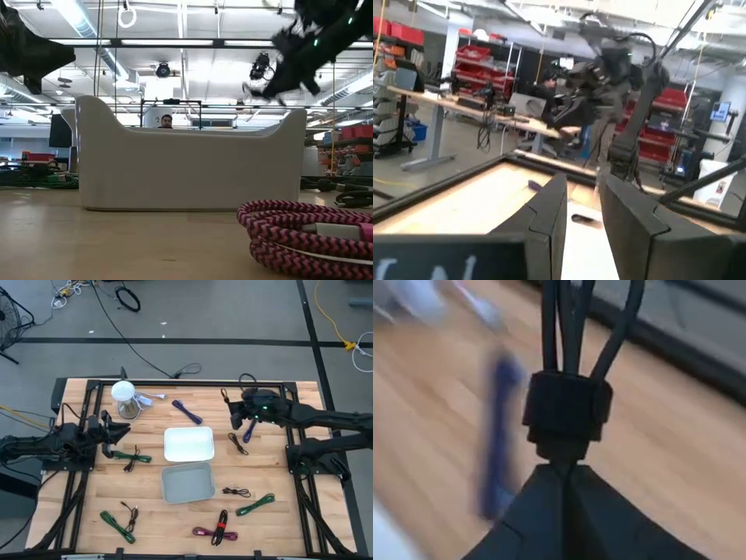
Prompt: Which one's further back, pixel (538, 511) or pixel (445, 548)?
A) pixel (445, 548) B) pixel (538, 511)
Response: A) pixel (445, 548)

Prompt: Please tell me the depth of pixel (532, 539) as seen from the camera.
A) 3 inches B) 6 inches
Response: A) 3 inches

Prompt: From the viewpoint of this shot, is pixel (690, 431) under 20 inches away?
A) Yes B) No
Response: A) Yes

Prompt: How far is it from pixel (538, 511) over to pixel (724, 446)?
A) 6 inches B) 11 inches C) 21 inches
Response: B) 11 inches

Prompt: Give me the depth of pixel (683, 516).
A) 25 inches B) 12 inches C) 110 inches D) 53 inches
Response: B) 12 inches

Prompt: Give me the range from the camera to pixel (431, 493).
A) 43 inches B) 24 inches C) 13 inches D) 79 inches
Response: C) 13 inches

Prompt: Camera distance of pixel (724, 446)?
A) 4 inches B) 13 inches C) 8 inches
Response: B) 13 inches

